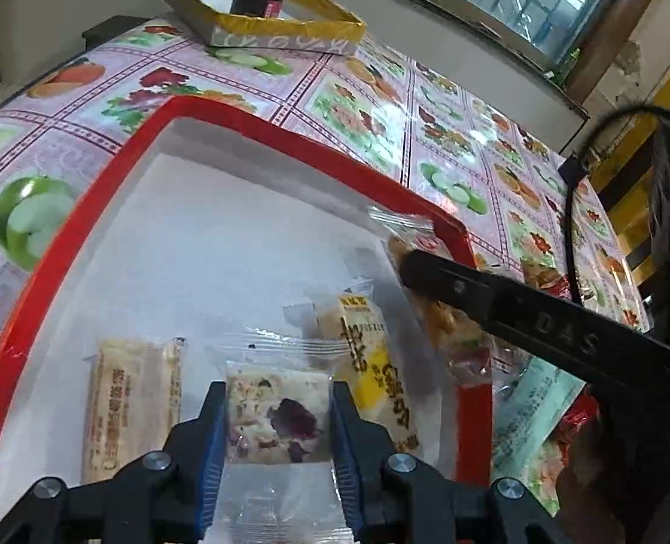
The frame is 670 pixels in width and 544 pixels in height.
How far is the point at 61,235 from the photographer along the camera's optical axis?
11.1 cm

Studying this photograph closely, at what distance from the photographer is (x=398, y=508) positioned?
67 millimetres

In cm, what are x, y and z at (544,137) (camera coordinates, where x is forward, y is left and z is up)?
(128.4, -89.1, 56.4)

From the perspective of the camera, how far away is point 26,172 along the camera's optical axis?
0.434ft

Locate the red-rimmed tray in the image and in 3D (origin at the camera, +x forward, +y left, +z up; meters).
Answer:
(42, 302), at (0.104, 0.107, -0.009)

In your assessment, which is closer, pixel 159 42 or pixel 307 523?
pixel 307 523

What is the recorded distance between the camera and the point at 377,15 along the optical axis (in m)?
1.04

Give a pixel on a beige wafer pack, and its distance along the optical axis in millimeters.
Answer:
(131, 404), 103 millimeters

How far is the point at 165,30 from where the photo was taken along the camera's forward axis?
0.914ft

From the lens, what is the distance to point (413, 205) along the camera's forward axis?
22.2 centimetres

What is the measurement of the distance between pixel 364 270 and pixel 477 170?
0.967ft

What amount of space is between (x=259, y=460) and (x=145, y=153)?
0.507 ft

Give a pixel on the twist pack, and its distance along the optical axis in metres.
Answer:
(448, 326), 0.155 metres

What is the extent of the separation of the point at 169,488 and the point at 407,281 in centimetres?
13.1

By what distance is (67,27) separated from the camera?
1.00 m

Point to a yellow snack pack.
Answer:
(371,368)

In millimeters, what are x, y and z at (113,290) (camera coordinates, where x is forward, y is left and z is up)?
(131, 90, -6)

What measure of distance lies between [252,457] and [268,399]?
21 millimetres

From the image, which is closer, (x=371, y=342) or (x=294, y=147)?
(x=371, y=342)

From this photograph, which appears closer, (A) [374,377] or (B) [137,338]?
(B) [137,338]

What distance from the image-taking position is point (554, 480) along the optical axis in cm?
20.7
